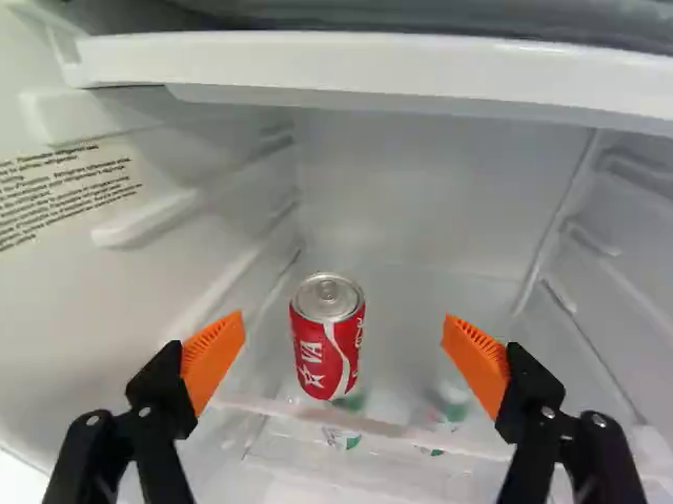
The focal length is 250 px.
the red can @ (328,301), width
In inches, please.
Something like 2.0 in.
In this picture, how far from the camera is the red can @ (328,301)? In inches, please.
Around 7.2 in.
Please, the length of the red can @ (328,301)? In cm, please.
Best guess, 10.8 cm.
